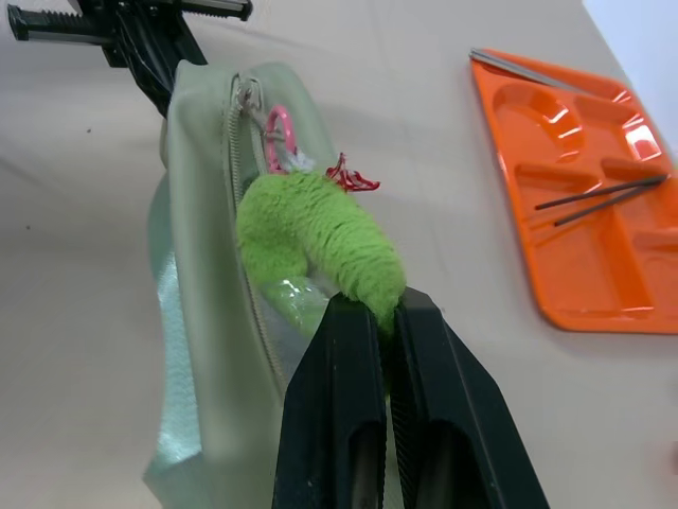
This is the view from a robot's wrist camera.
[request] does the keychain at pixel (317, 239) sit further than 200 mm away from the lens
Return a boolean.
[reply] false
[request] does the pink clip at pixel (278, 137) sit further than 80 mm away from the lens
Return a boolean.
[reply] true
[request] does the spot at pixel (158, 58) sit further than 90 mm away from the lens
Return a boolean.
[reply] true
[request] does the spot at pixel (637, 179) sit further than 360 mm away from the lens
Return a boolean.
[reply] true
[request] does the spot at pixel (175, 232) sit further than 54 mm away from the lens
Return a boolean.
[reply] true
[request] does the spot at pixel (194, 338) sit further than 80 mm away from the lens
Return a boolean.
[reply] true
